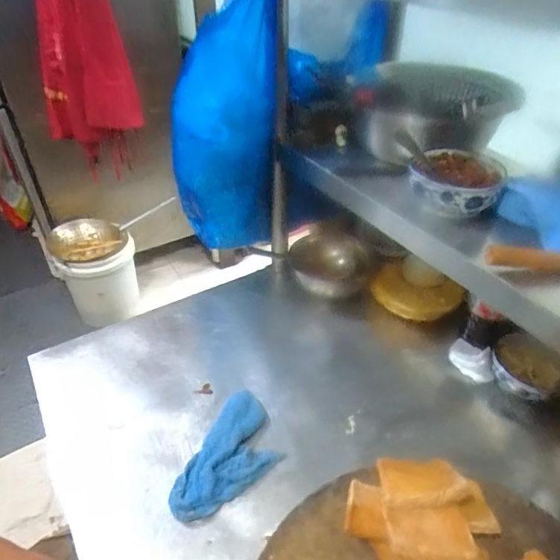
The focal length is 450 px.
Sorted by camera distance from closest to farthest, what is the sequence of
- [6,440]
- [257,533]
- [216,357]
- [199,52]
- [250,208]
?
1. [257,533]
2. [199,52]
3. [216,357]
4. [250,208]
5. [6,440]

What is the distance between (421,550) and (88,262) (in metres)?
1.555

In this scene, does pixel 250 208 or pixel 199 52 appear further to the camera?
pixel 250 208

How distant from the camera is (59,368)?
2.612 feet

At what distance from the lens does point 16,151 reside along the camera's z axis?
66.69 inches

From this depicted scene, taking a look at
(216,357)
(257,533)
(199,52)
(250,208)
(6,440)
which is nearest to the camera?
(257,533)

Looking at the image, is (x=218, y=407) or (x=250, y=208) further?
(x=250, y=208)

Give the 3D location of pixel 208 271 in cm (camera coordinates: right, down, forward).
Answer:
(-33.9, -4.1, 214.3)

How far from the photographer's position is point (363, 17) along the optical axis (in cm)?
69.3

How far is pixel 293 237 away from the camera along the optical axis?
97.7 centimetres

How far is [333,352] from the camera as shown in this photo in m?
0.812

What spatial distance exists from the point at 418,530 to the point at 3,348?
1.827 m

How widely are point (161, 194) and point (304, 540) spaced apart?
1629 millimetres

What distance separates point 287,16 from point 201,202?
0.352m

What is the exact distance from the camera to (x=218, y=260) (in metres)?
2.162

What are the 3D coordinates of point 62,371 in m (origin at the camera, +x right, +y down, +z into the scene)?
(-0.382, 0.161, 0.792)

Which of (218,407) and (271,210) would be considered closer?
(218,407)

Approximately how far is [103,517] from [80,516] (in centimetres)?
4.1

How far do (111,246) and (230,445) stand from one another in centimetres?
127.2

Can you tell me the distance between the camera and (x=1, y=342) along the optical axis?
1.816 metres

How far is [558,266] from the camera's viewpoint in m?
0.491

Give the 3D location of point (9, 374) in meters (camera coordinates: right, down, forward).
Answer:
(-1.008, 0.354, 1.676)

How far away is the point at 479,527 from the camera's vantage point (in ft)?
1.587
